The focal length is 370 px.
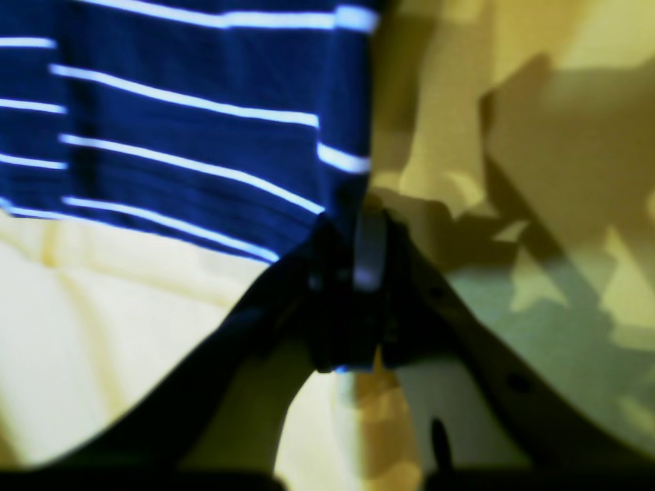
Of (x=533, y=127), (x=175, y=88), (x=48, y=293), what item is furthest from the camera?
(x=48, y=293)

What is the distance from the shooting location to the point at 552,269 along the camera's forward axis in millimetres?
121

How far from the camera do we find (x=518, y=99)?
105 mm

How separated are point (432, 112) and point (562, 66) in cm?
3.7

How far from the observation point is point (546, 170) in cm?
10.9

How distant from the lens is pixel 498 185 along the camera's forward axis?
11.8 centimetres

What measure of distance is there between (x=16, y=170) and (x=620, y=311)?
27.9cm

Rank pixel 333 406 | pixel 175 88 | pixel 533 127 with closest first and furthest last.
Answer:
pixel 533 127 → pixel 175 88 → pixel 333 406

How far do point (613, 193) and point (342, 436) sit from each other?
183 millimetres

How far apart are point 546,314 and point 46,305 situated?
1.110ft

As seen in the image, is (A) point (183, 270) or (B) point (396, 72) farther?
(A) point (183, 270)

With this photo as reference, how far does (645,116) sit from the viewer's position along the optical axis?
93mm

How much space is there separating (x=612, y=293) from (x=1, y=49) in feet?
0.87

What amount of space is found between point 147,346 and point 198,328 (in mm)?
56

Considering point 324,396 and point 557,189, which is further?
point 324,396

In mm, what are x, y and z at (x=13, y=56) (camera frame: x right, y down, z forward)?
(-136, -82, 169)

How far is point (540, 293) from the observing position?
12.6 cm

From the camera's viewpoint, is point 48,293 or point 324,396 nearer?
point 324,396

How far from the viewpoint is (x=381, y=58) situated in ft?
0.38

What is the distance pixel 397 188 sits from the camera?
0.13 meters

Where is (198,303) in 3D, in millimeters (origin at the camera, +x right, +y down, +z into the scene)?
(-73, 33, 217)

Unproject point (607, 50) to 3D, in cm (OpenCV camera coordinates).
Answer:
(7.3, -5.1, 9.1)

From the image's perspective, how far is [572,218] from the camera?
0.365 ft
